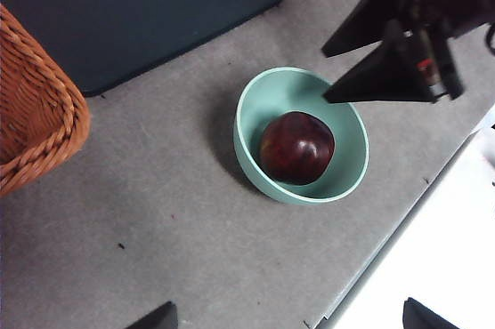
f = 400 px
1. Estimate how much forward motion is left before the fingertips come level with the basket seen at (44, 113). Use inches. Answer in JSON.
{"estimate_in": 6.2}
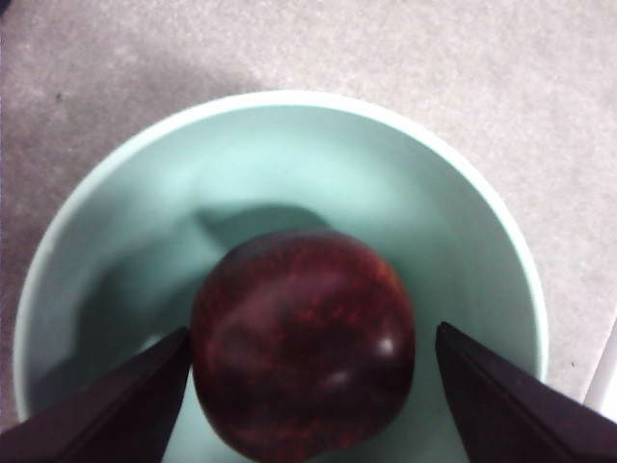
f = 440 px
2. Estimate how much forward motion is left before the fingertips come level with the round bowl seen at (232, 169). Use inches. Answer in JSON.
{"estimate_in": 1.0}
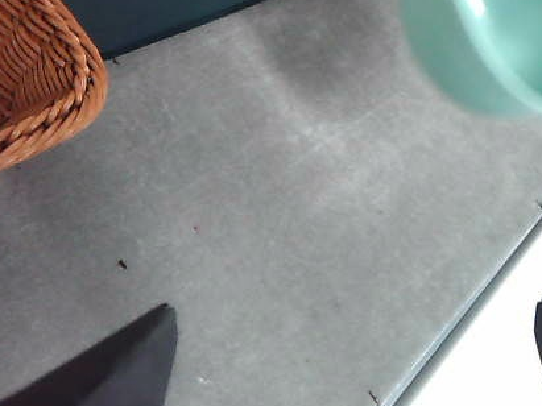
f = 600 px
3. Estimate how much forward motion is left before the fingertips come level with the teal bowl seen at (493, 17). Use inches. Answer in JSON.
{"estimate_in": 11.1}
